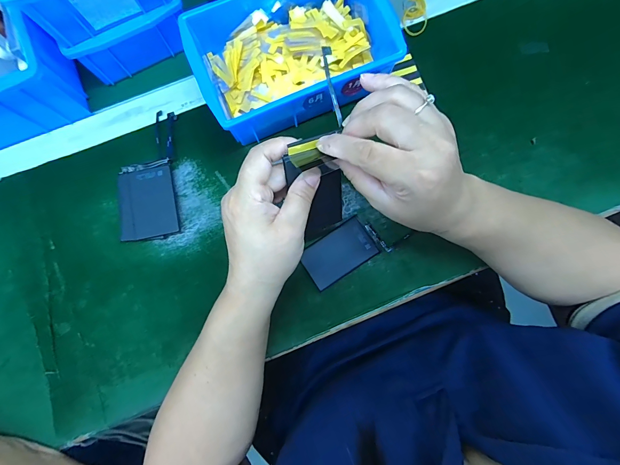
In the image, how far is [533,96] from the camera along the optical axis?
0.351 meters

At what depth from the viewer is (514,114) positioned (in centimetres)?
34.6

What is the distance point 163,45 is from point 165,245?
0.765 feet

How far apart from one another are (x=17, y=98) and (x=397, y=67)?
1.349 ft

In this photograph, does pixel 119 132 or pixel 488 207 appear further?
pixel 119 132

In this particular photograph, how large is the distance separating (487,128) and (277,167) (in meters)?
0.271

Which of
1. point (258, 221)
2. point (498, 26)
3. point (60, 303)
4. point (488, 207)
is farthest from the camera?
point (498, 26)

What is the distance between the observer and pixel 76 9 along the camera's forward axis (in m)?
0.277

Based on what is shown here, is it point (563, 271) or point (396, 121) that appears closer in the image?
point (396, 121)

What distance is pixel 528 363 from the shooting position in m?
0.229

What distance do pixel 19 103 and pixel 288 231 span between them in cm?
32.2

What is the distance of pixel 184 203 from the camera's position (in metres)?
0.337

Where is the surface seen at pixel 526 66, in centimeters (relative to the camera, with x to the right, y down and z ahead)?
(25.3, -19.4, 35.1)

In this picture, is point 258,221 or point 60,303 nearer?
point 258,221

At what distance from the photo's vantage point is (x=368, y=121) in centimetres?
19.4

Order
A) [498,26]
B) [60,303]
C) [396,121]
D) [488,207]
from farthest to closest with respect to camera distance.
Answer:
1. [498,26]
2. [60,303]
3. [488,207]
4. [396,121]

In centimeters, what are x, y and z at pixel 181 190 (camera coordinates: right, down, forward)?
(-14.5, -4.7, 34.0)

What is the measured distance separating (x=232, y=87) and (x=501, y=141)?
1.017 ft

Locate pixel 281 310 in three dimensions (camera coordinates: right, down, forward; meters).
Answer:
(-0.030, 0.081, 0.314)

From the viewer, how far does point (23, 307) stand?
1.055 ft

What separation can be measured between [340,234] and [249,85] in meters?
0.191

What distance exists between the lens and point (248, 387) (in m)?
0.254

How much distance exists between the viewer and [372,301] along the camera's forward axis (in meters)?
0.316
